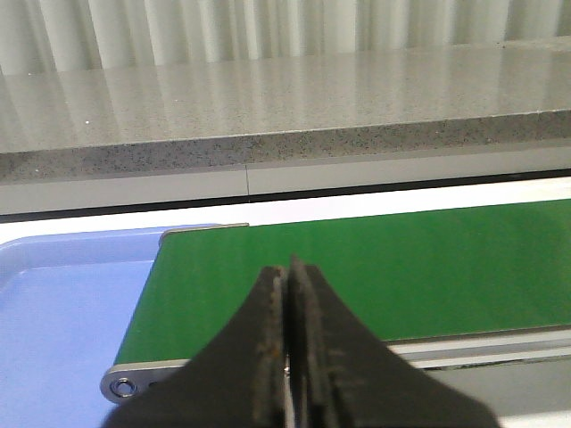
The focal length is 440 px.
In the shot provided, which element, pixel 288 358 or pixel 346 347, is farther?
pixel 288 358

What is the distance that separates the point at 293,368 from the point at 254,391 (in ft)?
0.153

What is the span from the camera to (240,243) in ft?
1.200

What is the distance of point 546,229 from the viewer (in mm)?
352

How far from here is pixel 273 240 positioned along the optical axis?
14.48 inches

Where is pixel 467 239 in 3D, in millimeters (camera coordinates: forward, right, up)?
(348, 143, -36)

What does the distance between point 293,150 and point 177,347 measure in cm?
33.4

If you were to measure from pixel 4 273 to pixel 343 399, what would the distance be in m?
0.492

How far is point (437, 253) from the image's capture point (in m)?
0.334

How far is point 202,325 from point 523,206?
11.49 inches

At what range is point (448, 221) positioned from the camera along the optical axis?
14.74 inches

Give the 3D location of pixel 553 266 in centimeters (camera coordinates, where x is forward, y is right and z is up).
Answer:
(31.0, 18.8, -5.1)

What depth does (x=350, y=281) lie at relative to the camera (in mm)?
311

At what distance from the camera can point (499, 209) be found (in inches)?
15.22

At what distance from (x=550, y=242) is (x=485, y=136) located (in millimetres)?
252

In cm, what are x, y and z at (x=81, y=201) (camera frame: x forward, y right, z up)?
(58.3, -27.1, -0.9)

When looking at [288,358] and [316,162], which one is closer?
[288,358]

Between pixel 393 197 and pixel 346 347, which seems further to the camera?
pixel 393 197

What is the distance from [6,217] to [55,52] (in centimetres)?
58.3

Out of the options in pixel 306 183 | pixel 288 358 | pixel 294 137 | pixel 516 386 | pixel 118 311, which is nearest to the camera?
pixel 288 358

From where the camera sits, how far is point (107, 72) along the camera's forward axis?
0.998 m

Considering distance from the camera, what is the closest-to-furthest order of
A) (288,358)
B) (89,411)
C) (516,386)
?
(288,358) < (516,386) < (89,411)

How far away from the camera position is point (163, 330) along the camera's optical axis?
0.923ft
